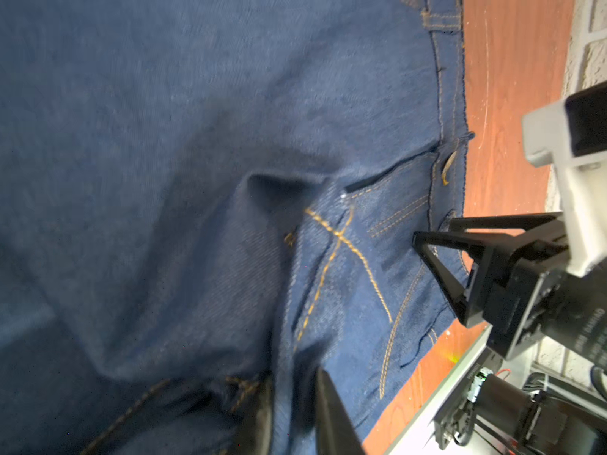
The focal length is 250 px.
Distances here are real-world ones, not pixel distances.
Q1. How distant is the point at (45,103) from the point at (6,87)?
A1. 0.008 m

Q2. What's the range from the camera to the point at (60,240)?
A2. 0.081 m

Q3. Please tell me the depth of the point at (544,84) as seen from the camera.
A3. 0.372 m

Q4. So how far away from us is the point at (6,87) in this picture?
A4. 0.072 m

